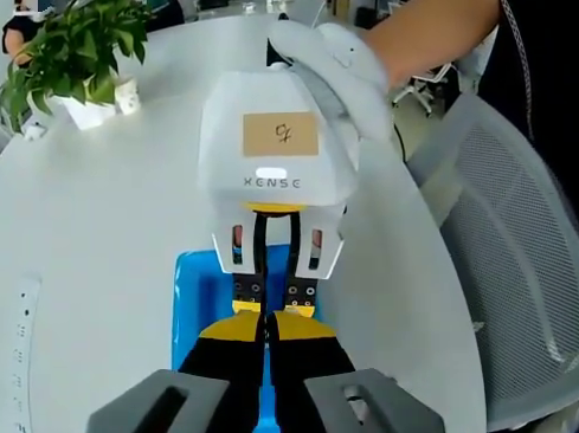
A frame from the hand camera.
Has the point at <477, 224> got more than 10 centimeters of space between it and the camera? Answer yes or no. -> yes
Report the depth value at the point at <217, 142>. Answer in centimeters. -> 8.5 centimeters
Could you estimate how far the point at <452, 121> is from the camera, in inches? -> 11.6 inches
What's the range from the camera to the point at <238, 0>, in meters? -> 3.833 meters
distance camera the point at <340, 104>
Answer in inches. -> 3.4 inches
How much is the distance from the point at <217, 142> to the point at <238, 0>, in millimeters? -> 6048 millimeters
